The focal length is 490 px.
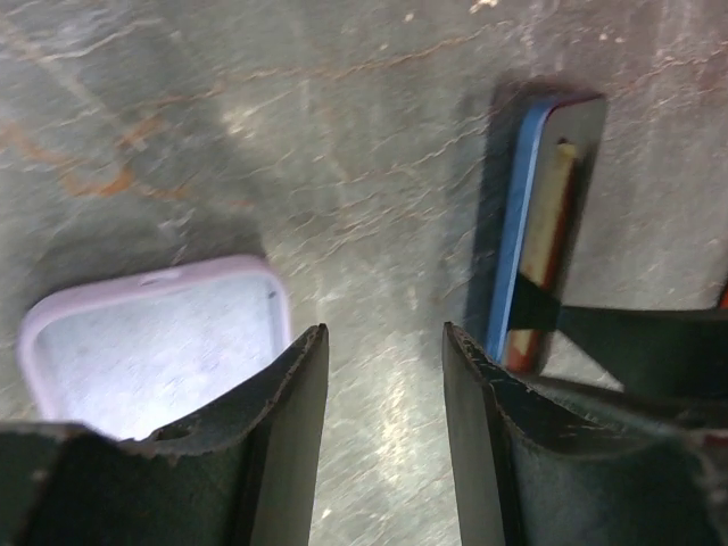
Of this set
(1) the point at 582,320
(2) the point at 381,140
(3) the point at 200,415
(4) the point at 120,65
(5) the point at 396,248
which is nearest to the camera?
(3) the point at 200,415

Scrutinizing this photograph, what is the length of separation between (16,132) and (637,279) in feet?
0.988

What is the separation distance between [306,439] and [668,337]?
0.190 meters

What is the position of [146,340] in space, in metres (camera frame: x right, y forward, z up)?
(-0.070, 0.163, -0.022)

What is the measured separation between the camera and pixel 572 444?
0.205 ft

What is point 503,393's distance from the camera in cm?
9.0

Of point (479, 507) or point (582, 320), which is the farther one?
point (582, 320)

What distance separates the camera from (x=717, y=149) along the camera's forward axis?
0.270m

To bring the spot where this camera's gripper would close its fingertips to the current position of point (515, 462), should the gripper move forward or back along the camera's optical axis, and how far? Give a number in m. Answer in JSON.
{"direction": "back", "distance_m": 0.087}

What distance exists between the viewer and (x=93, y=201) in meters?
0.140

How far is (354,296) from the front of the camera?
0.639 ft

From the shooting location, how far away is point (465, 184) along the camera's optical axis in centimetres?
19.7

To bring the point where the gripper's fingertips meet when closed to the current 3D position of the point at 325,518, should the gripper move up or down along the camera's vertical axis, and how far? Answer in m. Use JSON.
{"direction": "down", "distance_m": 0.103}

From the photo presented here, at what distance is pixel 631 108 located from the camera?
0.223 meters

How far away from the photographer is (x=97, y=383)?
0.162 meters

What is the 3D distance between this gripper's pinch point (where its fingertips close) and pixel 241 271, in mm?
53

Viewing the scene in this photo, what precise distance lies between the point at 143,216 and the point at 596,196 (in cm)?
20.2

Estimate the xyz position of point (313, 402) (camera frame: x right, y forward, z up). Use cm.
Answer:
(-1.1, 11.3, -3.0)

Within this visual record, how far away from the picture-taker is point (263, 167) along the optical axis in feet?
0.515

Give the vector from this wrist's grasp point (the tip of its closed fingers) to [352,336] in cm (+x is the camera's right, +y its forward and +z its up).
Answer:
(-1.1, 5.3, -0.7)

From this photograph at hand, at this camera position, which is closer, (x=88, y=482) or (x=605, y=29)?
(x=88, y=482)

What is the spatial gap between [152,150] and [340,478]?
0.562ft

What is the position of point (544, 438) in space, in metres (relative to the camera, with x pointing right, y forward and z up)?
(0.025, 0.066, -0.023)

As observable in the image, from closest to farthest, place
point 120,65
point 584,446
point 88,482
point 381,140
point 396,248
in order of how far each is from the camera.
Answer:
point 88,482, point 584,446, point 120,65, point 381,140, point 396,248

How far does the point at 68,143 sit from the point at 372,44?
0.092m

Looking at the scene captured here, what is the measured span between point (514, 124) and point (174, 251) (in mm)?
137

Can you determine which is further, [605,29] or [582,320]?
[582,320]
